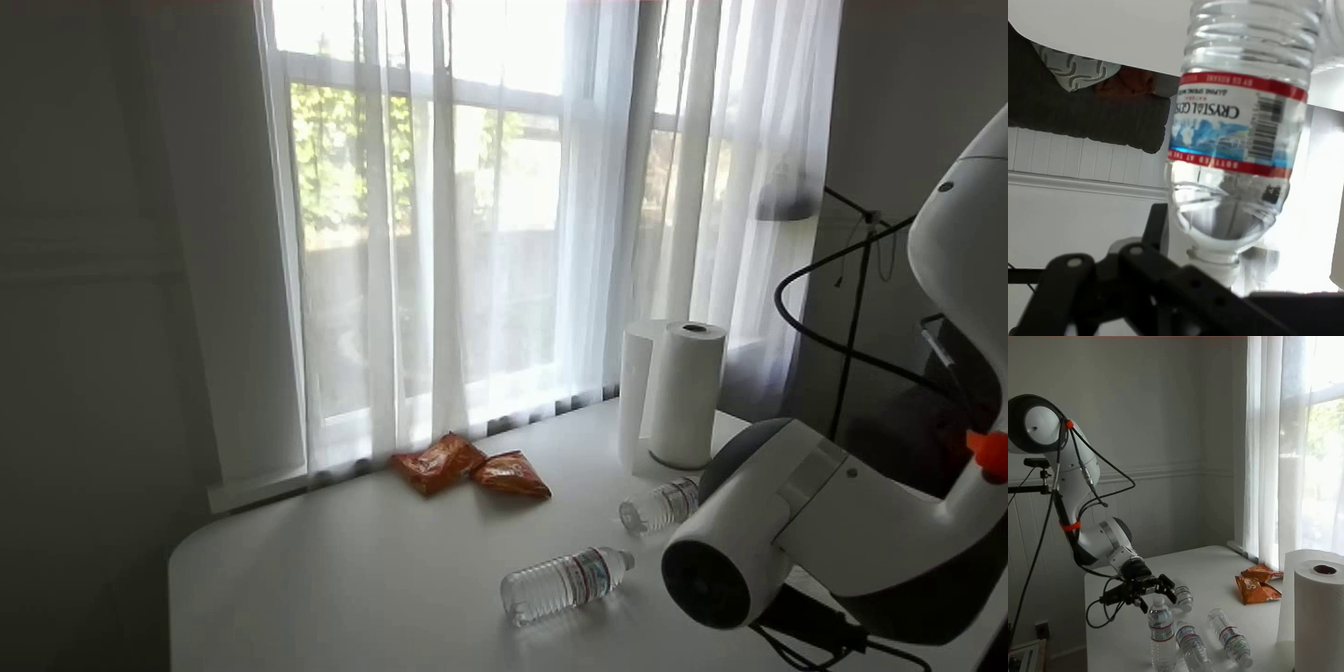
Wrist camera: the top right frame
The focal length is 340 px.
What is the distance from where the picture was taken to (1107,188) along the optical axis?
6.557ft

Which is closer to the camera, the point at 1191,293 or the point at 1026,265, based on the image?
the point at 1191,293

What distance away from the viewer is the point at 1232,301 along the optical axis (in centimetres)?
8.1

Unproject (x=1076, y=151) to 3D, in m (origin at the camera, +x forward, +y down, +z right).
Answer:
(1.951, -0.092, -0.548)

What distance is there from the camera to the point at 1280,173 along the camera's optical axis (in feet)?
0.512

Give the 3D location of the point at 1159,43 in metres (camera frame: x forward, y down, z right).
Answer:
(0.465, -0.168, -0.021)

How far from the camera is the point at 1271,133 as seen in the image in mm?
150

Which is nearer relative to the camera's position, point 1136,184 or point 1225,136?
point 1225,136

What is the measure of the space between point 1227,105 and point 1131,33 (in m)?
0.340

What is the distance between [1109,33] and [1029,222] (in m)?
1.729

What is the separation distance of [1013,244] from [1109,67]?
119.0 centimetres

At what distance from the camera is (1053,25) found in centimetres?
45.7

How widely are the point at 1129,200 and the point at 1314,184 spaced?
1.131 meters

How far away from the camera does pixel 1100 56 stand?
0.595 m

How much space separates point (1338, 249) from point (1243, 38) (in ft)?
1.302

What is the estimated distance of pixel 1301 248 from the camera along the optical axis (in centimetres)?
128.3

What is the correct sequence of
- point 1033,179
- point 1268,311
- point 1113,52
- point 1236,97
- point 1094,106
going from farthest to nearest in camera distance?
point 1033,179, point 1094,106, point 1113,52, point 1236,97, point 1268,311

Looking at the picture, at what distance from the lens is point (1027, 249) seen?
1.962m

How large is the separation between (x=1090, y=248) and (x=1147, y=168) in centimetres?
56.7

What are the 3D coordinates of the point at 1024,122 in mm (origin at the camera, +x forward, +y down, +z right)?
(1653, -212, -705)

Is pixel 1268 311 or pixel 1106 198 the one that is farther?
pixel 1106 198

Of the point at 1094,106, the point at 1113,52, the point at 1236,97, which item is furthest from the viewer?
the point at 1094,106

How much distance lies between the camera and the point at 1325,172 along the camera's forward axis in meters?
1.184
